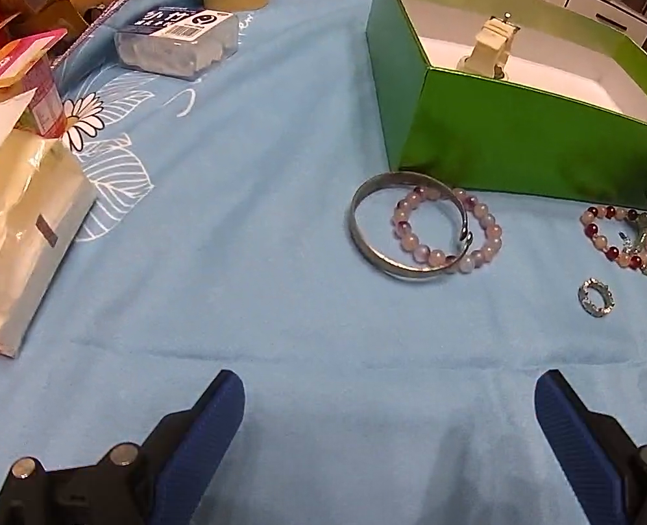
> what depth is the spot at pixel column 253, row 374 at
14.7 cm
> Find the difference in distance from the camera, the spot at pixel column 531, row 240 versus the spot at pixel column 285, row 291.
2.8 cm
> From the camera's point of view, is the spot at pixel column 239, row 131 or the spot at pixel column 277, row 61 farther away?
the spot at pixel column 277, row 61
> the depth at the spot at pixel column 92, row 61?
24.6 cm
> 60 cm — is the spot at pixel column 540, row 70 closer than that to the camera?
yes
